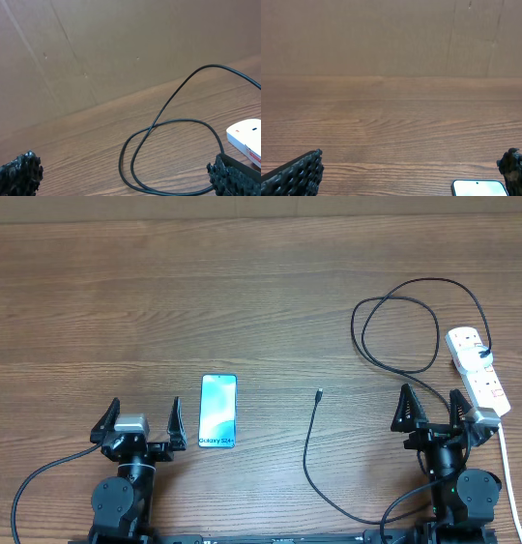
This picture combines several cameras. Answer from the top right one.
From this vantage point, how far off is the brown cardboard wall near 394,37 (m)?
0.569 m
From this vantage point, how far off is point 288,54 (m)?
0.620 m
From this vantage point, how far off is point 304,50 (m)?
0.610 m
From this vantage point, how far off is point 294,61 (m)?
0.631 m
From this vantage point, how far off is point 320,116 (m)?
0.430 m
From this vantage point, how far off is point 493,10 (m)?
0.509 m
